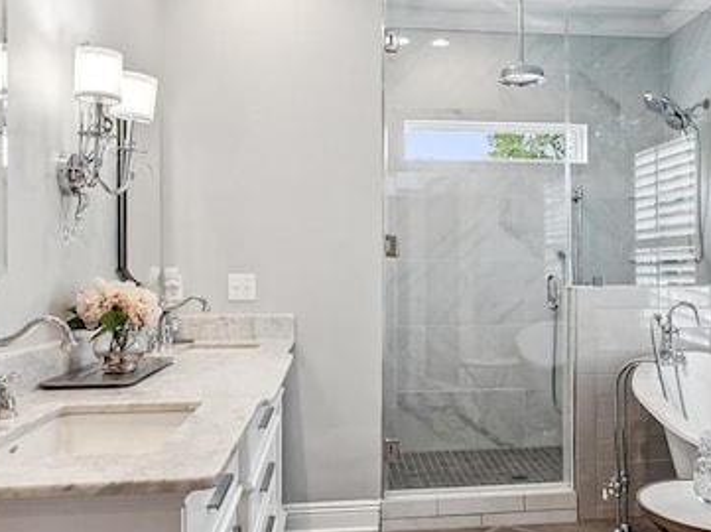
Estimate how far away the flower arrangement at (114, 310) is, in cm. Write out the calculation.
Edges: (67, 312), (162, 312)
True span ≈ 27.8 cm
Span in the image = 162 - 67 = 95 px
Focal length ≈ 710 px
Depth = focal length * true span / span in the image = 710 * 27.8 / 95 = 207.8 cm
